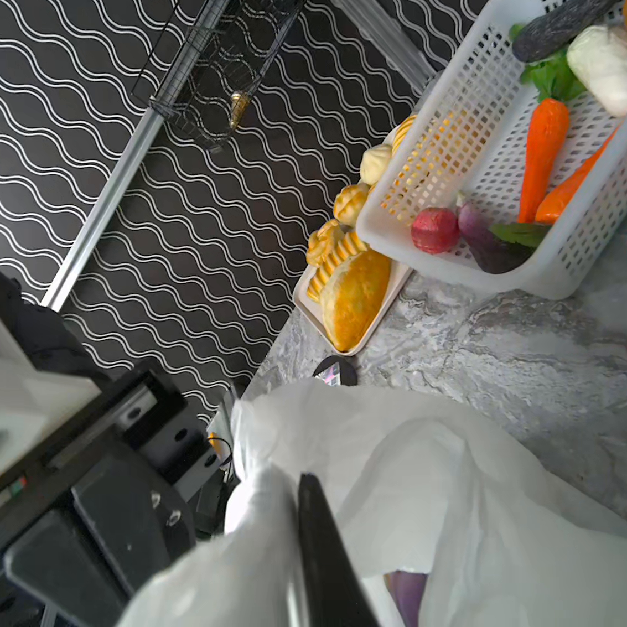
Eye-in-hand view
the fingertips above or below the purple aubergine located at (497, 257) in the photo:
below
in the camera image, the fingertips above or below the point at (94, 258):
below
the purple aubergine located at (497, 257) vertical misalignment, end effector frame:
down by 5 centimetres
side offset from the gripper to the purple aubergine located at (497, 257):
right by 21 centimetres
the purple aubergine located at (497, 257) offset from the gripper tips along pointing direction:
27 centimetres
